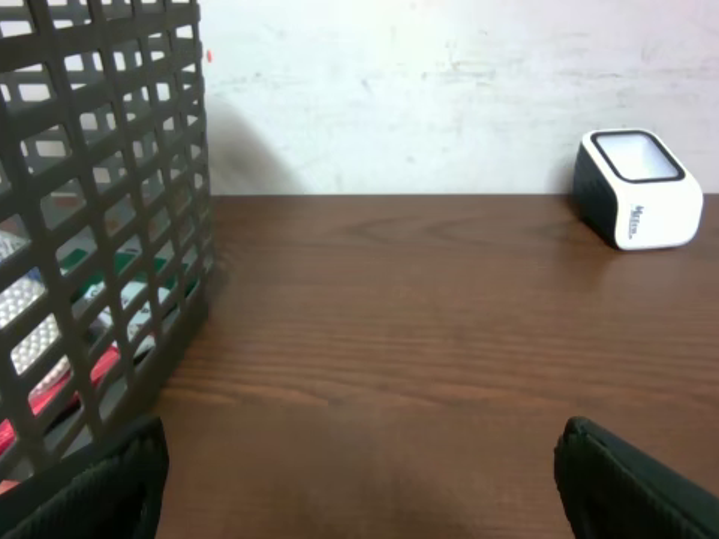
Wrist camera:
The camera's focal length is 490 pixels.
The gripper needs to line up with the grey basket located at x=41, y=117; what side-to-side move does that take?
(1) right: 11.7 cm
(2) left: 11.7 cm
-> 2
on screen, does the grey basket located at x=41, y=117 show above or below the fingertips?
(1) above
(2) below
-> 1
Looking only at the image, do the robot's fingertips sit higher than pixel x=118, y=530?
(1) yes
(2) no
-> 1
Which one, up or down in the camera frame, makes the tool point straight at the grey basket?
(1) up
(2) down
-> 1
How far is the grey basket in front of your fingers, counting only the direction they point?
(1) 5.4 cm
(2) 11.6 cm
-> 2
